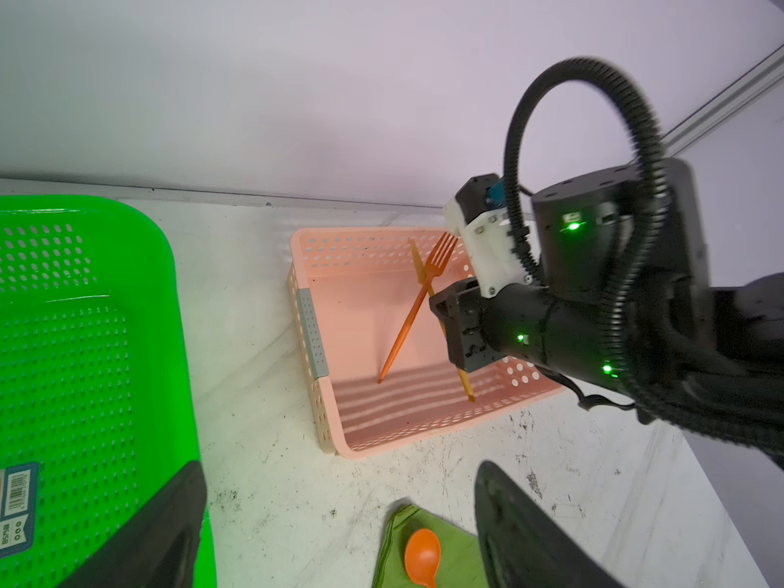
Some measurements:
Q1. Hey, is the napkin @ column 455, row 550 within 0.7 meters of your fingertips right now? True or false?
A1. true

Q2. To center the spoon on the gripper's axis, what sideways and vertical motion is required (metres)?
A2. right by 0.077 meters, then down by 0.260 meters

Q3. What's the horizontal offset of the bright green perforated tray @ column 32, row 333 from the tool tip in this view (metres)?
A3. left by 0.271 meters

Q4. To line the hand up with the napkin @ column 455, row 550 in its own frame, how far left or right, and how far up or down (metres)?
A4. right by 0.115 meters, then down by 0.281 meters

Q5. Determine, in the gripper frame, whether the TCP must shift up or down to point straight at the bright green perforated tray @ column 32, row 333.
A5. down

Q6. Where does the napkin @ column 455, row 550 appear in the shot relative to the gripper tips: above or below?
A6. below

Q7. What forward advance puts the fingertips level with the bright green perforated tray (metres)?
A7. 0.188 meters

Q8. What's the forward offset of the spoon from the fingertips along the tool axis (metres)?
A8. 0.113 meters

